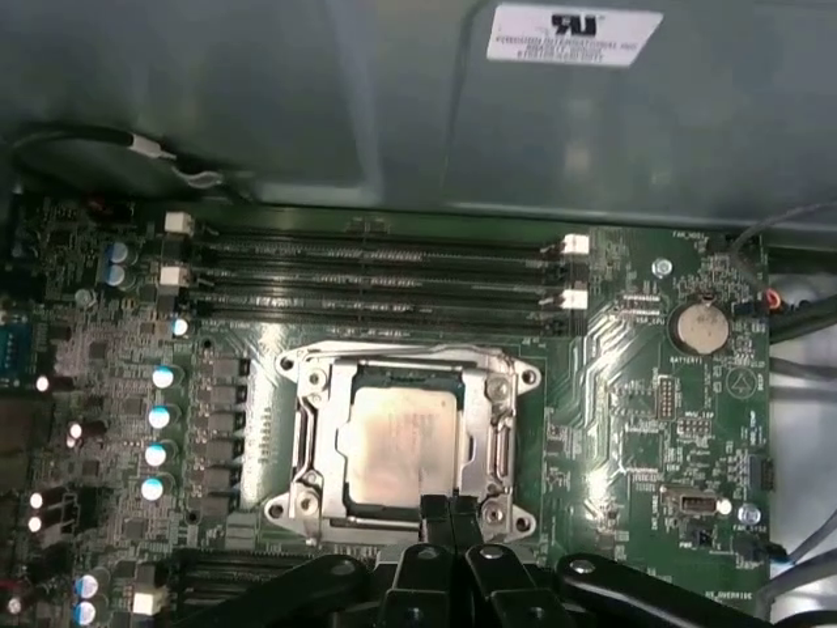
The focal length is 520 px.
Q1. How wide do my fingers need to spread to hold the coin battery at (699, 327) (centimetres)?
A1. 2.2 centimetres

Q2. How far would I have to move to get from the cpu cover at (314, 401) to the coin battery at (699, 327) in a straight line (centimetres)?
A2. 15.0 centimetres

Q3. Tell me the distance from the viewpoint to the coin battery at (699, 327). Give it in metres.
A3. 0.199 metres

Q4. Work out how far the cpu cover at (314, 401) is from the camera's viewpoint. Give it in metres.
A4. 0.198 metres

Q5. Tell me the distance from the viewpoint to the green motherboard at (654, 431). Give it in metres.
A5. 0.201 metres

